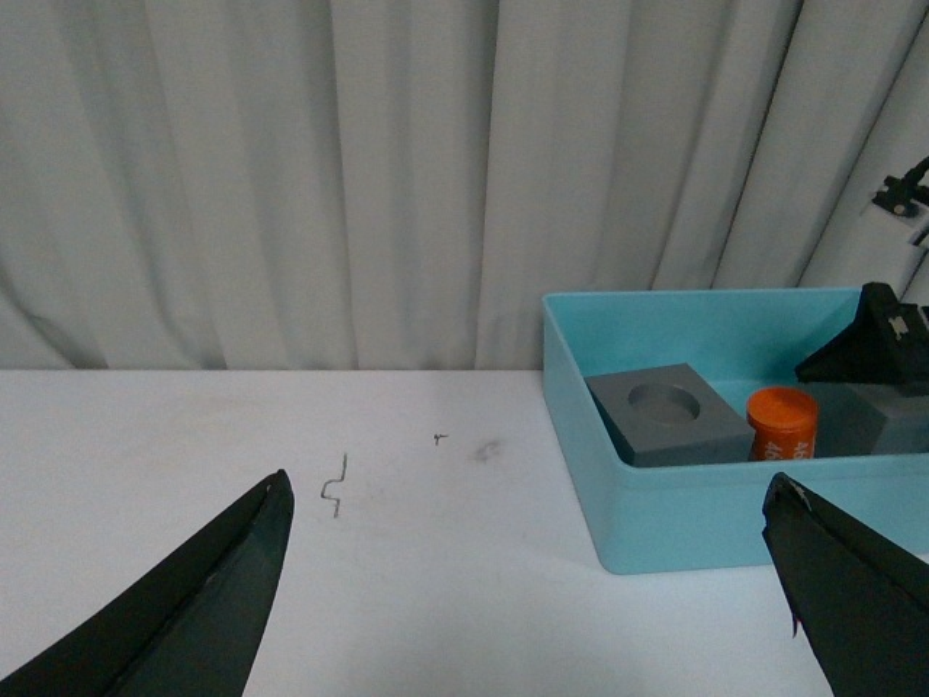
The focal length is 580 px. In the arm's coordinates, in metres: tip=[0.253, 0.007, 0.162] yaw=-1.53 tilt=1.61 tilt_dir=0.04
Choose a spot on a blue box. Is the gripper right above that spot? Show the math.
Blue box: pixel (682, 530)
Spot straight below the gripper: below the image
Error right in the image ≈ 0.138 m
Error up in the image ≈ 0.191 m
Image right, in the arm's axes = (cos(yaw), sin(yaw)) = (cos(-1.53), sin(-1.53)) = (0.041, -0.999)
Image up, in the arm's axes = (-sin(yaw), cos(yaw)) = (0.999, 0.041)
Move = error right × image right + error up × image up = 0.138 × (0.041, -0.999) + 0.191 × (0.999, 0.041) = (0.196, -0.130) m
Goal = tip + move = (0.253, 0.007) + (0.196, -0.130) = (0.449, -0.123) m
Length of the move = √(0.196² + (-0.130)²) = 0.235 m
Lined up (within 0.02 m)? 0.235 ≥ 0.02, so no
